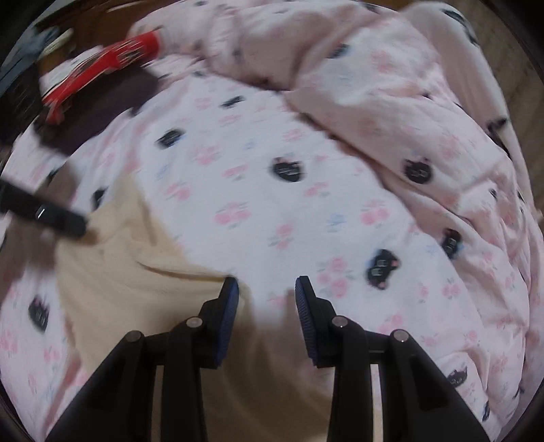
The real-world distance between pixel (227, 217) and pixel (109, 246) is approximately 0.10 m.
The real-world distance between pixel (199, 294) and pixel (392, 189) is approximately 0.21 m.
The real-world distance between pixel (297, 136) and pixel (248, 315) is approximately 0.19 m.
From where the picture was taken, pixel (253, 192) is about 0.19 m away.
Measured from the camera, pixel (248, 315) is 0.13 m away.
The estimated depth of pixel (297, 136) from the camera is 0.22 m.
